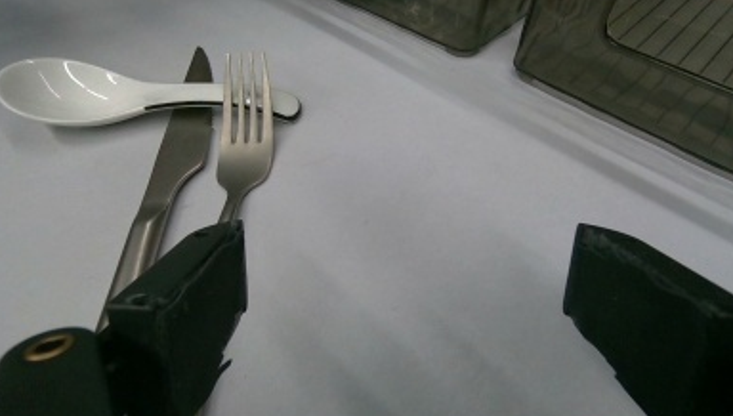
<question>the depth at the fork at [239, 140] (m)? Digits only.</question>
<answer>0.182</answer>
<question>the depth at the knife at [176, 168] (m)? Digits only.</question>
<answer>0.173</answer>
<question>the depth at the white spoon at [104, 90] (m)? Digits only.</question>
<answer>0.194</answer>
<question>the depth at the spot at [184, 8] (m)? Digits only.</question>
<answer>0.264</answer>
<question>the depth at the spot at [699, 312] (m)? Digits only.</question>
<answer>0.061</answer>
